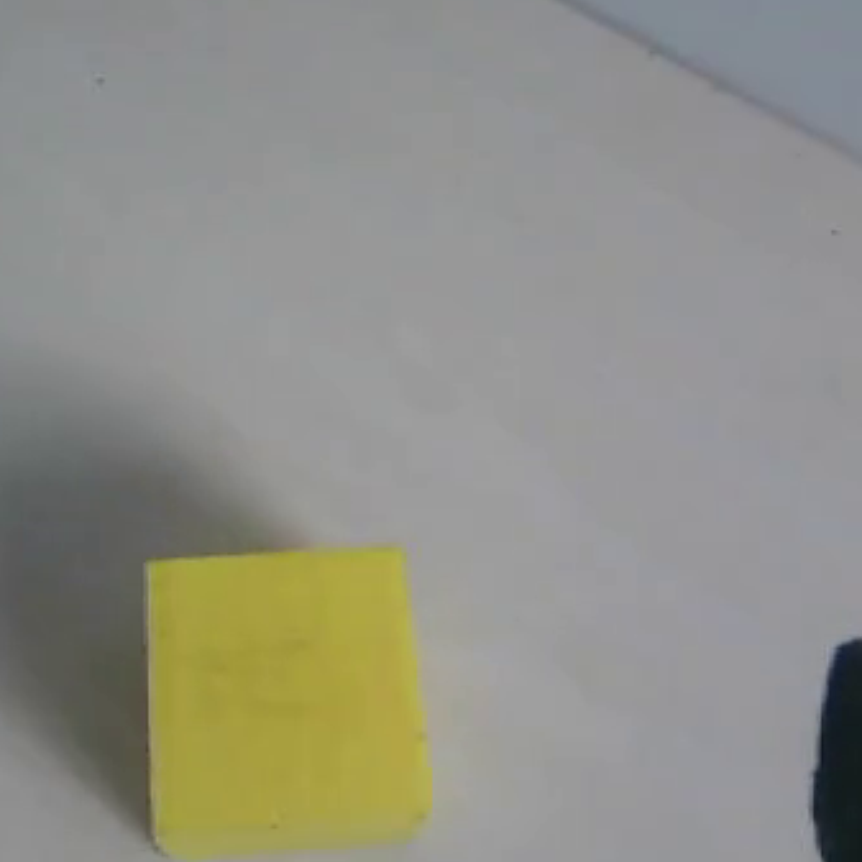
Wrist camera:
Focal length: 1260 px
need to line the fingers up with the small cube, which way, left or right? left
find the forward offset of the small cube from the fingertips along the gripper's pointing direction
Give it in millimeters. 142
